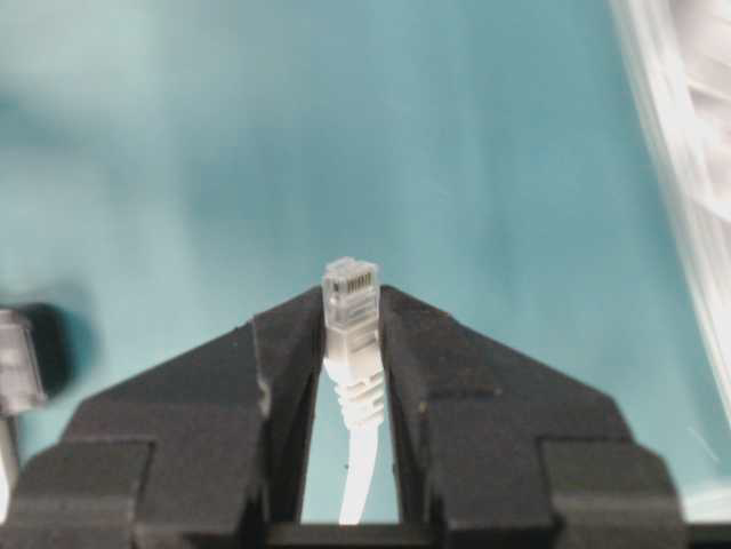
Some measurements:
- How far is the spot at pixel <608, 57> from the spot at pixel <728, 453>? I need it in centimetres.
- Looks like 12.9cm.
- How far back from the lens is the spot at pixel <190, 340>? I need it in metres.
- Approximately 0.253m.
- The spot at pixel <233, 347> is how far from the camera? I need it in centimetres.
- 10.5cm or so.
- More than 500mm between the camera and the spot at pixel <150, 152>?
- no
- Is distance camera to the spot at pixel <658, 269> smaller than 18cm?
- no
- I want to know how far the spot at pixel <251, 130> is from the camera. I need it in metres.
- That's 0.239m.
